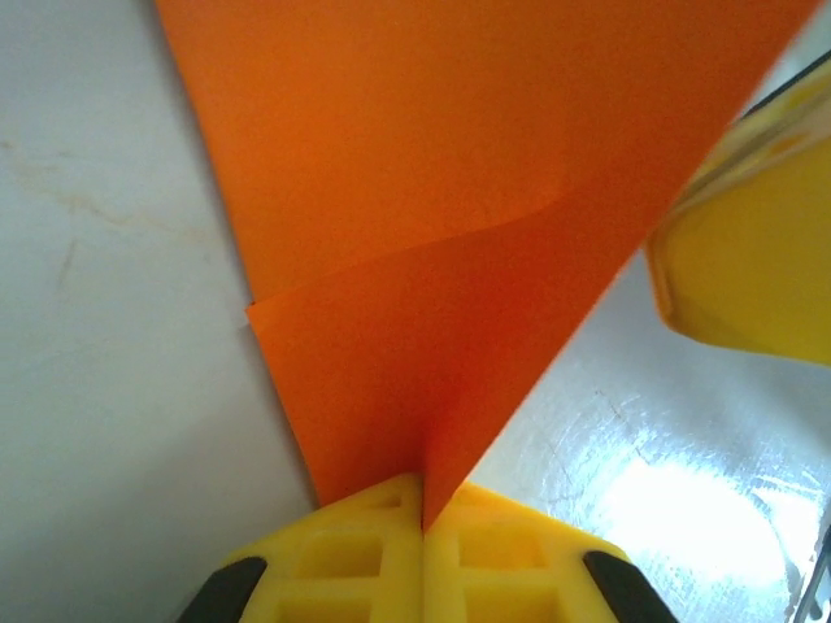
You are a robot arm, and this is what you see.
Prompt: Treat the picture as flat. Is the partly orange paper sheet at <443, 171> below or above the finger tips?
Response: above

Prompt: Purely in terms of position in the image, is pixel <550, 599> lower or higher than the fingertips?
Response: lower

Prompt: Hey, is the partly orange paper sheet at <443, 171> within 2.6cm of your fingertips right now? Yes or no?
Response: no

